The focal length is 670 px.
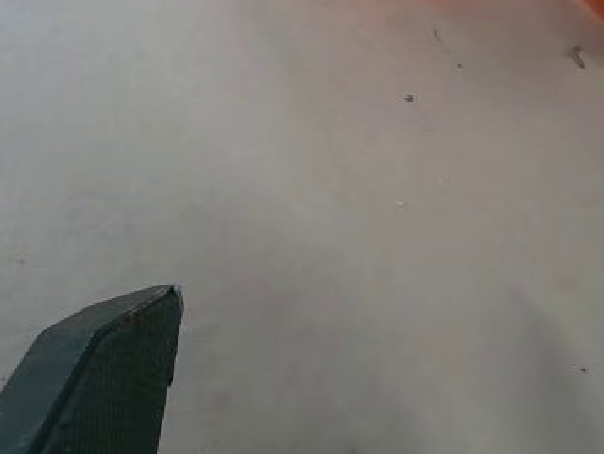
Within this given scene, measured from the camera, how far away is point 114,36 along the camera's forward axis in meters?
0.169

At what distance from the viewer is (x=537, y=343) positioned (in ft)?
0.422

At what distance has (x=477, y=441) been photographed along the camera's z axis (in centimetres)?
11.7

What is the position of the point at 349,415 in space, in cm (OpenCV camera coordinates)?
(0.9, 3.4, 11.9)

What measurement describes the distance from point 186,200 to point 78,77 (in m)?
0.044

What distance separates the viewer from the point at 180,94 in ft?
0.526

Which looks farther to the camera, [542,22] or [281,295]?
[542,22]

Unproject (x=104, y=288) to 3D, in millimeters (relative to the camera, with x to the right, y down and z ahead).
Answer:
(-38, 12, 131)

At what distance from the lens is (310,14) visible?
0.179 meters

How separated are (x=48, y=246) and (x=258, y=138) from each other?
0.166ft

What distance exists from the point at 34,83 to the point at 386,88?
83 millimetres

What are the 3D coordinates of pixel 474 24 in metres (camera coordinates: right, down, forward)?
(0.048, -0.056, 0.184)

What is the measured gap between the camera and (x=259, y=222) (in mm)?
141

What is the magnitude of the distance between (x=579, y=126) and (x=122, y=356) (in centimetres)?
13.3

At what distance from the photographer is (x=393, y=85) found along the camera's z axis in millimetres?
167

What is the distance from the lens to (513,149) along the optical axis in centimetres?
15.8

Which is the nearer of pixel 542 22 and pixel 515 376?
pixel 515 376

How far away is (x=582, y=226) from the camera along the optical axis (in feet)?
0.481

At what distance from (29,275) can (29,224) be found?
0.47 inches

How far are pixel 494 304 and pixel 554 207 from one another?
32 millimetres
